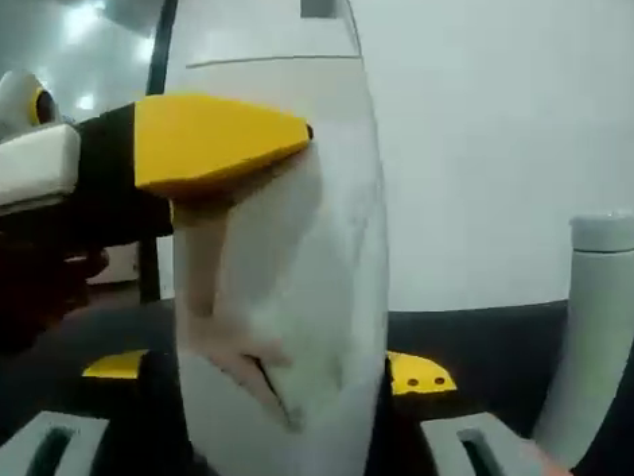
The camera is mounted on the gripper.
- measured depth of the surface at [395, 0] (millimeters): 528
- measured depth of the surface at [291, 300] (millimeters): 74
- measured depth of the surface at [295, 289] (millimeters): 74
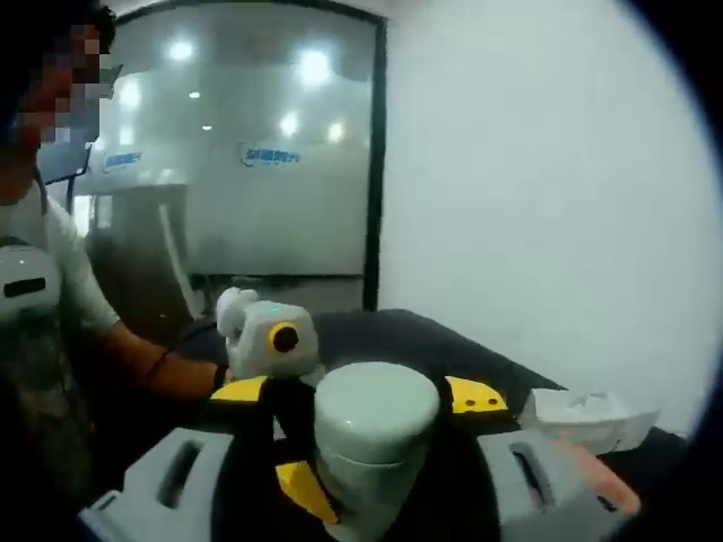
- measured depth of the surface at [327, 399] (millimeters): 83
- measured depth of the surface at [469, 96] (millimeters): 485
- measured depth of the surface at [354, 114] (millimeters): 853
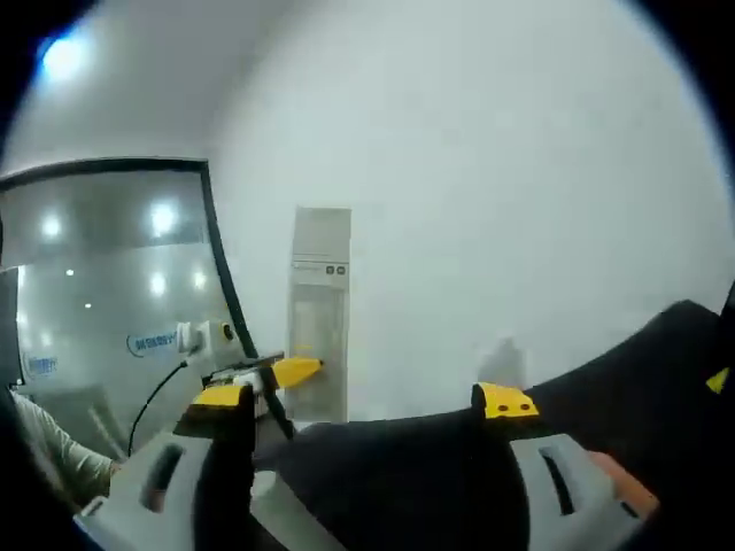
- measured depth of the surface at [215, 196] (millimeters): 1117
- measured depth of the surface at [485, 198] (millimeters): 419
- measured depth of the surface at [187, 374] (millimeters): 726
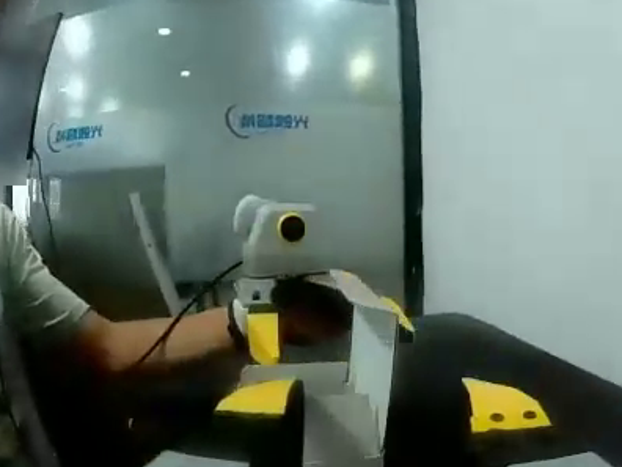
- measured depth of the surface at [588, 400] (millimeters): 296
- measured depth of the surface at [335, 8] (millimeters): 900
- measured depth of the surface at [600, 261] (millimeters): 359
